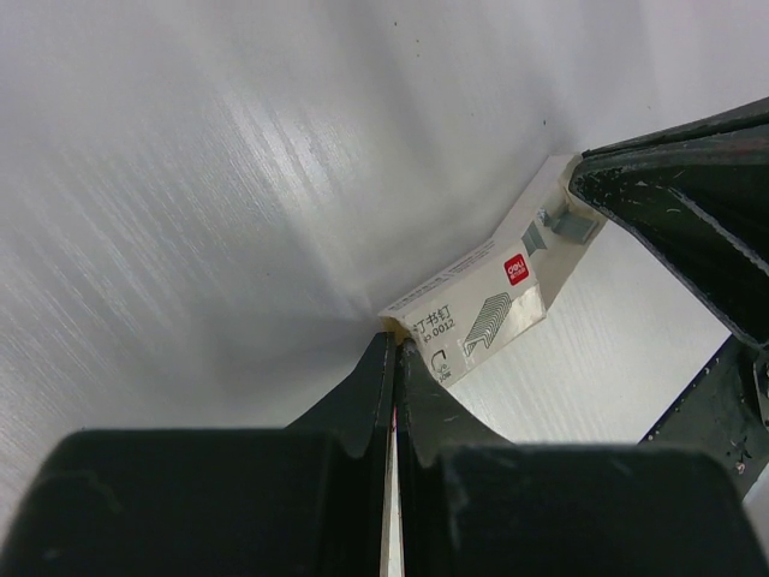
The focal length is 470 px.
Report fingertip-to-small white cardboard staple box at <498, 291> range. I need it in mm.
38 mm
